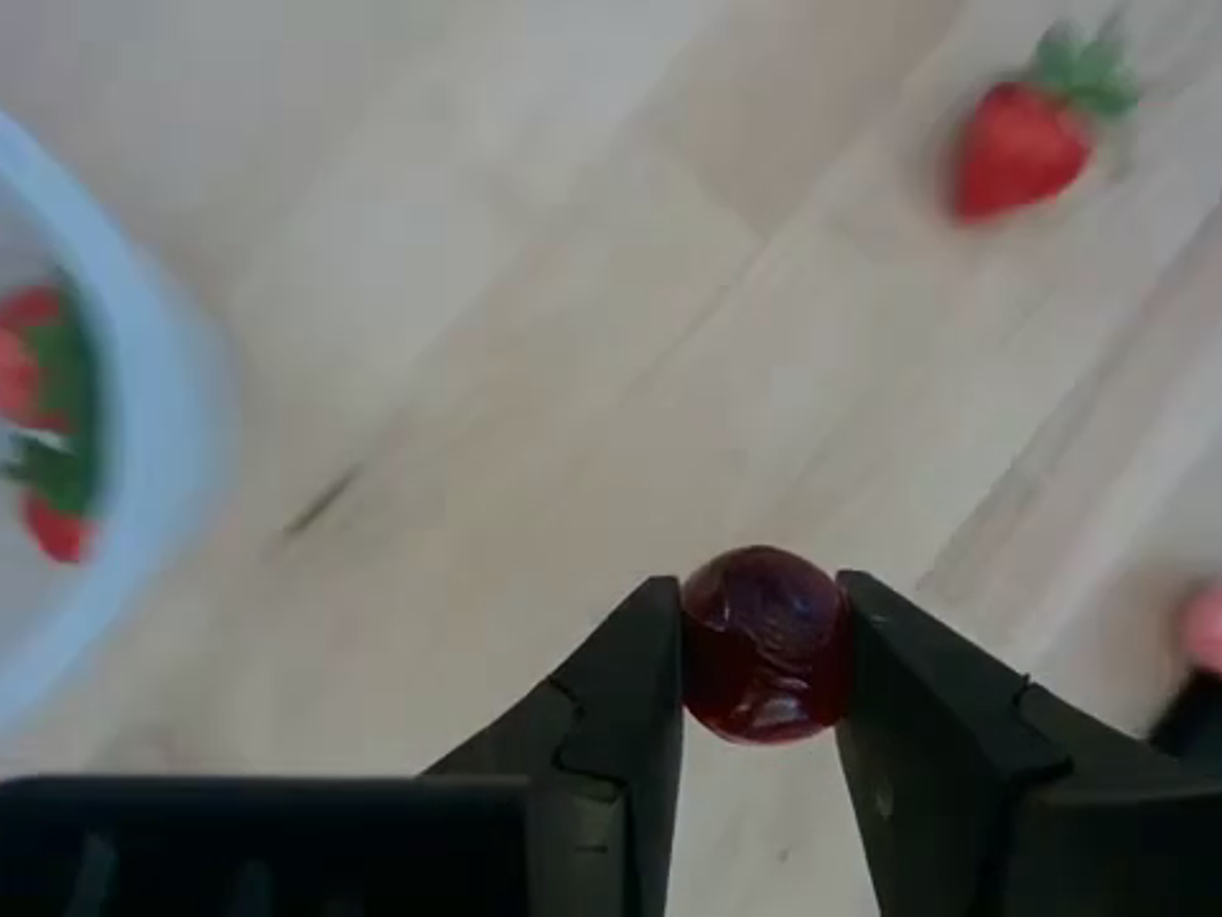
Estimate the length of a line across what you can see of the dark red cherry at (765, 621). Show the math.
Physical span ≈ 2.4 cm
Edge pixels: (765, 546), (765, 742)
Span in pixels = 742 − 546 = 196 px
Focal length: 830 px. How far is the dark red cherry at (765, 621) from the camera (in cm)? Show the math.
Depth = focal length × physical span / span in pixels = 830 × 2.4 / 196 = 10.2 cm
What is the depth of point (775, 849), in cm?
23.8
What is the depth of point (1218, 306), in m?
0.26
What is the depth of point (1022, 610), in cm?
24.9
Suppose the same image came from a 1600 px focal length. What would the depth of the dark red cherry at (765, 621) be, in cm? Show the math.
Depth = focal length × physical span / span in pixels = 1600 × 2.4 / 196 = 19.6 cm
